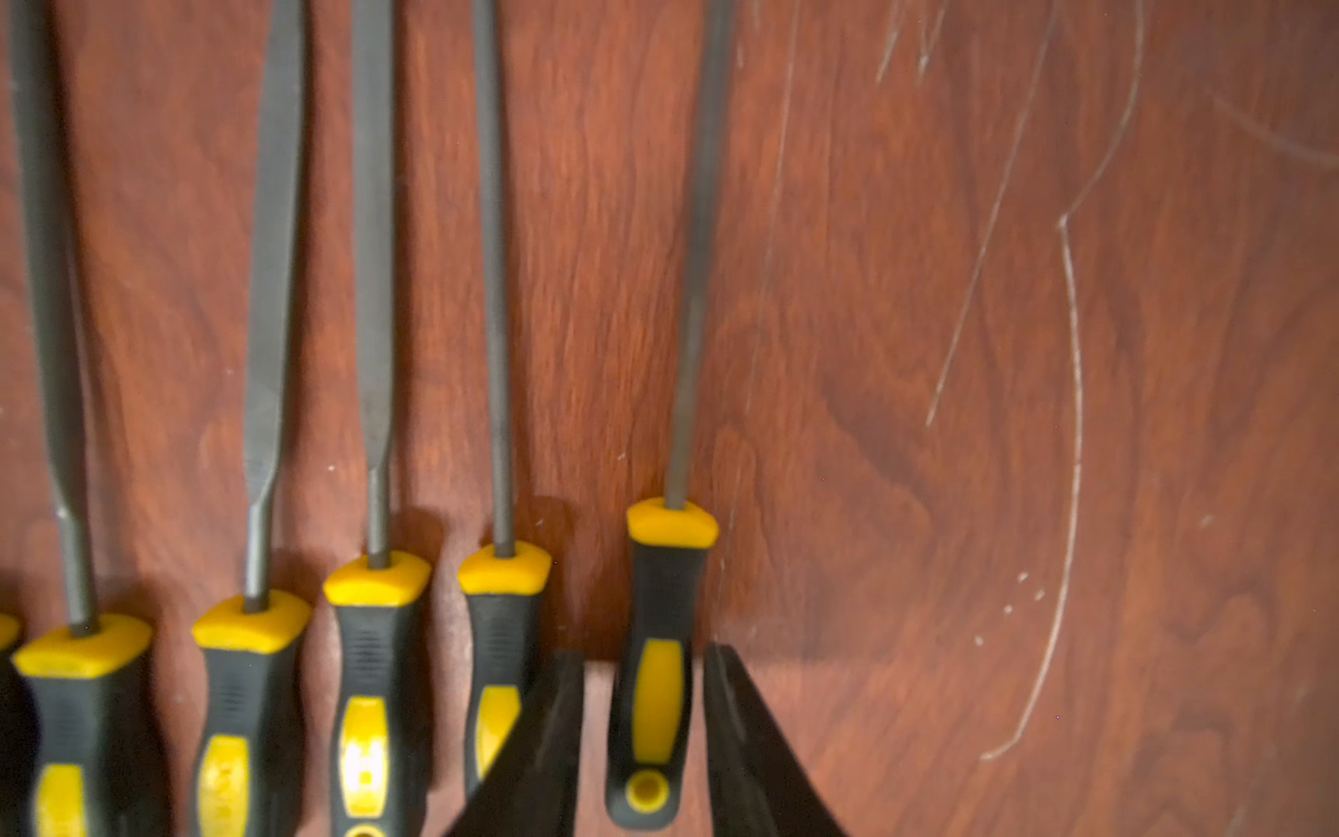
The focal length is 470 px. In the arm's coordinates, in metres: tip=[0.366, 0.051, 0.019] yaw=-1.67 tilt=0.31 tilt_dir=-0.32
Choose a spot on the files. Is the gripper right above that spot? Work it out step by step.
Files: pixel (376, 653)
Where the gripper would land: (657, 682)
Gap right in the image ~ -0.054 m
Gap up in the image ~ 0.009 m
Image right, in the arm's axes = (cos(yaw), sin(yaw)) = (cos(-1.67), sin(-1.67)) = (-0.099, -0.995)
Image up, in the arm's axes = (-sin(yaw), cos(yaw)) = (0.995, -0.099)
Move = gap right * image right + gap up * image up = -0.054 * (-0.099, -0.995) + 0.009 * (0.995, -0.099) = (0.014, 0.053) m
Goal = tip + move = (0.366, 0.051) + (0.014, 0.053) = (0.380, 0.104) m
Distance to move = sqrt(0.014**2 + 0.053**2) = 0.055 m
Lined up (within 0.02 m)? 0.055 >= 0.02, so no
